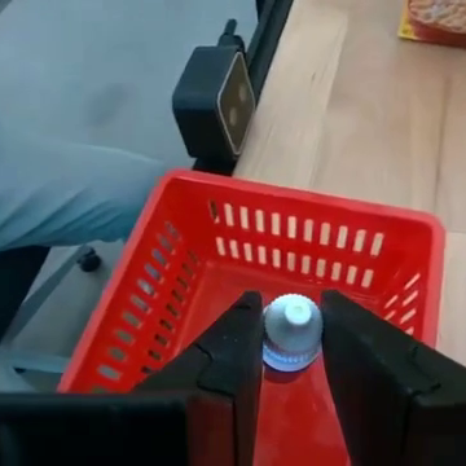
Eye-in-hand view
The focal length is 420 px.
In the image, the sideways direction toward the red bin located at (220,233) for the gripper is left.
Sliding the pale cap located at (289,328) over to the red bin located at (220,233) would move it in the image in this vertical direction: up.
